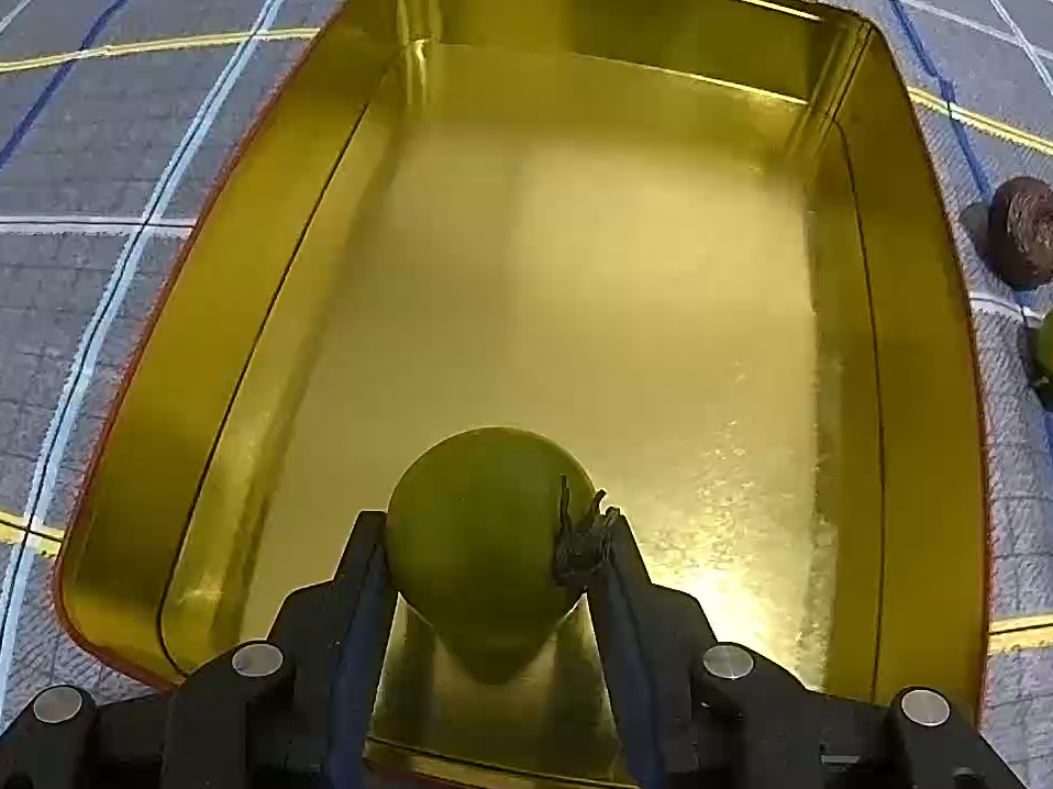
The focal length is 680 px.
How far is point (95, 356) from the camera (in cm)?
18.3
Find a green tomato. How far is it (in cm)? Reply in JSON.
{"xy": [476, 507], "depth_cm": 10.7}
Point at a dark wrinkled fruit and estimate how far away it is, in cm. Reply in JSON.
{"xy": [1026, 219], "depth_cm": 17.5}
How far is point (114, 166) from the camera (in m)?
0.224
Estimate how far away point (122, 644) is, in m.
0.116
